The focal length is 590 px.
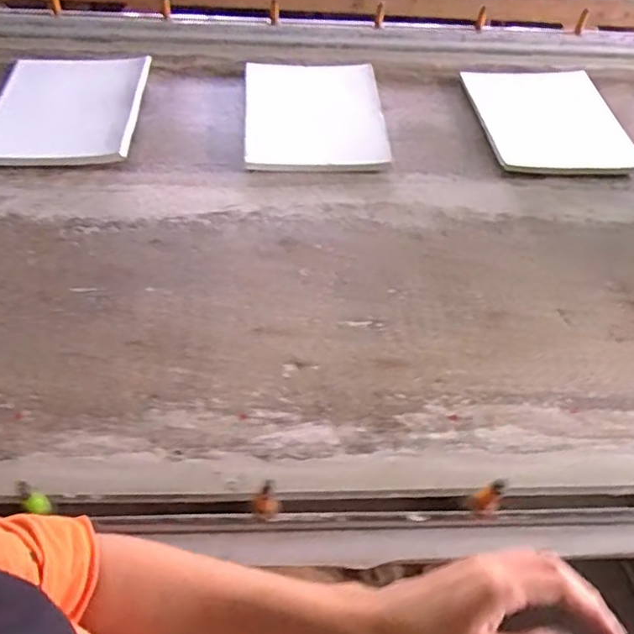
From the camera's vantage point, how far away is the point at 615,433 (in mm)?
614

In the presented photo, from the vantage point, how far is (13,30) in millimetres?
986

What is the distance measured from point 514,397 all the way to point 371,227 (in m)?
0.29

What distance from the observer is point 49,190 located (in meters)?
0.77

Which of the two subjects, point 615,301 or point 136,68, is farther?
point 136,68

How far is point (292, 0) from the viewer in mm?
1404

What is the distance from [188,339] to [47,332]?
0.15m

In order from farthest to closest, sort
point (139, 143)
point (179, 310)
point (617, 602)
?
point (617, 602), point (139, 143), point (179, 310)

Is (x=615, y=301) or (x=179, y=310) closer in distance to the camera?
(x=179, y=310)

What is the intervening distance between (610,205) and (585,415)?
364mm

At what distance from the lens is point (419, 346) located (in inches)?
26.00

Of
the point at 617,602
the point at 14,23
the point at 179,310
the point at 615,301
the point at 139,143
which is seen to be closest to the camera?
the point at 179,310

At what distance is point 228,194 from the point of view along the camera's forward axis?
0.79 m

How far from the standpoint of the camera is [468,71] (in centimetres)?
102.5

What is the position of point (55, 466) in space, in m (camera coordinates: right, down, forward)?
(-0.243, 0.139, 0.535)

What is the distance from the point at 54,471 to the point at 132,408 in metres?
0.09

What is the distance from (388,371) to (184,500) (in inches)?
10.02

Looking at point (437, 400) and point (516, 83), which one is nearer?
point (437, 400)

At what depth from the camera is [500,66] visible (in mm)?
1075

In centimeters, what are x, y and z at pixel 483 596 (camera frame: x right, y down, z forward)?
(9.4, 15.9, 34.1)

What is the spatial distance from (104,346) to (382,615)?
404 millimetres

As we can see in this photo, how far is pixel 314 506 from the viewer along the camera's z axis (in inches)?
19.96

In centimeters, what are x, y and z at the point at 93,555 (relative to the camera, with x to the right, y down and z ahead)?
(-13.7, 14.6, 35.5)
